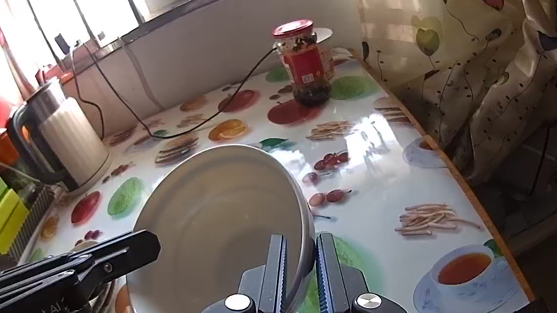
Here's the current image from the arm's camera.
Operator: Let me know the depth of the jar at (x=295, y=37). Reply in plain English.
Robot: Looks like 16.6 inches.
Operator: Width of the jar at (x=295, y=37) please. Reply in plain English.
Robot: Maybe 2.3 inches.
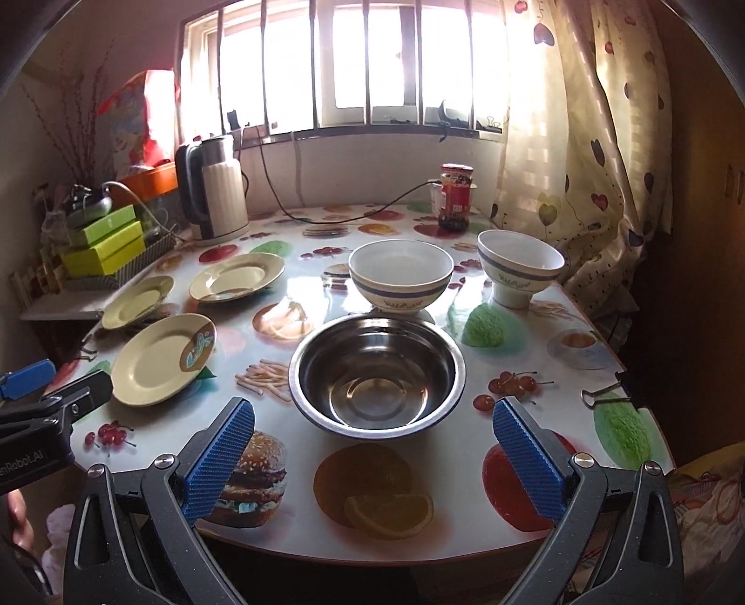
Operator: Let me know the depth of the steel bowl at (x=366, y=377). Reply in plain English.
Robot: Looks like 9.6 inches.
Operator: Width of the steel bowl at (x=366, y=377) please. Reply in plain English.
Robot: Maybe 5.0 inches.
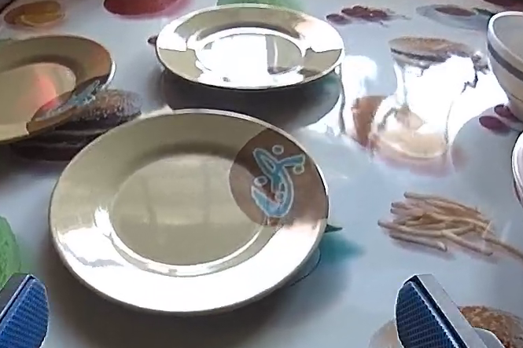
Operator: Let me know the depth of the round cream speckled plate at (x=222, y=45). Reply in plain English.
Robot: Looks like 15.5 inches.
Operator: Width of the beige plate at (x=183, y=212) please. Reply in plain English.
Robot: Maybe 5.8 inches.
